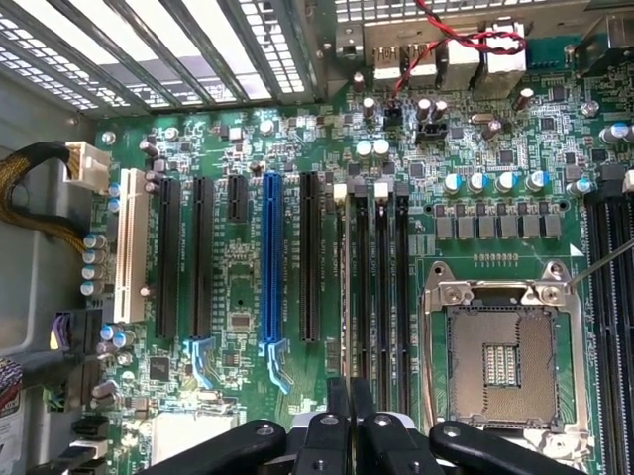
What depth does the camera see the point at (606,343) at, in meters? Answer in JSON. Answer: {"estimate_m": 0.185}
Which is at a greater distance from the camera, the point at (375,366) or the point at (409,442)? Answer in JSON. Answer: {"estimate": "point at (375,366)"}
Find the real distance, not the image one, between the point at (606,343) and the point at (38,430). (in meters) Answer in JSON. Answer: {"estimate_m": 0.296}
Camera distance of the point at (539,216), in meters? Answer in JSON. Answer: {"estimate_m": 0.193}
Estimate the real-world distance between the point at (539,216) and the point at (363,175). (in meters) Answer in JSON. Answer: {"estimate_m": 0.091}
Judging from the image, how far is the point at (409,442) from the point at (375,366), in meters? Answer in JSON. Answer: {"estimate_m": 0.113}
is the point at (38,430) further away than 0.51 m from cam
Answer in JSON. Answer: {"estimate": false}
